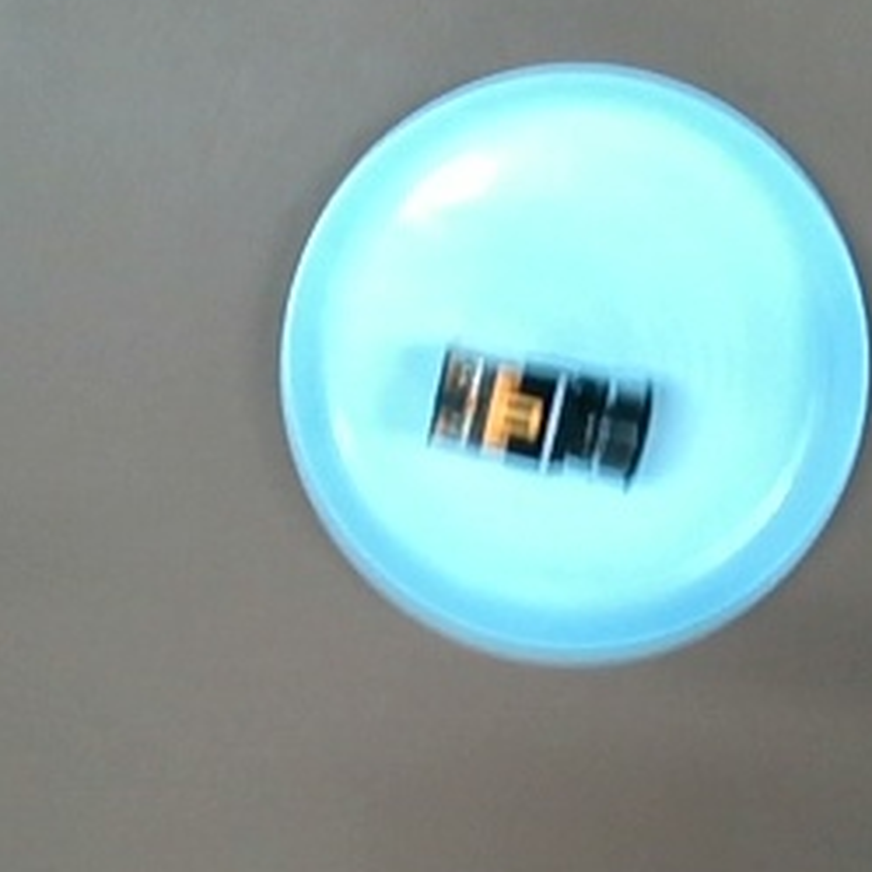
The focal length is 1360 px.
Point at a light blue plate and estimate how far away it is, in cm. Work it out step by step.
Position in the image: (572, 215)
Endpoints: (574, 64), (574, 663)
Size in pixels = 663 - 64 = 599 px
Actual size ≈ 19.1 cm
Distance = focal length * actual size / size in pixels = 1360 * 19.1 / 599 = 43.4 cm
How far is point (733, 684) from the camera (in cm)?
47.6
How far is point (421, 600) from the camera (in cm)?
45.5
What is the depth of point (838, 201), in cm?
43.0
